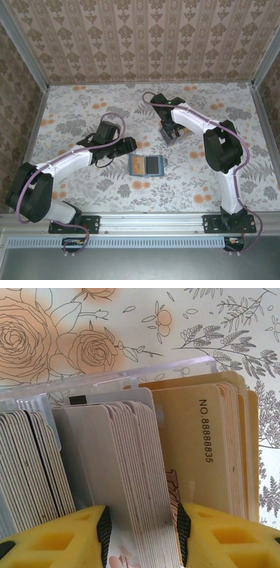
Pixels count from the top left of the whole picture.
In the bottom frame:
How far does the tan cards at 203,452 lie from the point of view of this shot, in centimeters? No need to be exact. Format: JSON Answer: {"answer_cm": 10}
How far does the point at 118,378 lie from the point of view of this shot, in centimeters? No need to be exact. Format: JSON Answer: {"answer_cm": 14}
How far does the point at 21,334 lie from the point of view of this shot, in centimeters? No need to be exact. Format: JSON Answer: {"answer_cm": 12}
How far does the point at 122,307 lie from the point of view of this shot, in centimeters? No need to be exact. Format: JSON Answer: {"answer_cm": 14}
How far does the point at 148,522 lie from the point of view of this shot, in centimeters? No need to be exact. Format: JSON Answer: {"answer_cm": 9}
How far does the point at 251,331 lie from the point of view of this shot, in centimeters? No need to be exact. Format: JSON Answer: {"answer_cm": 18}
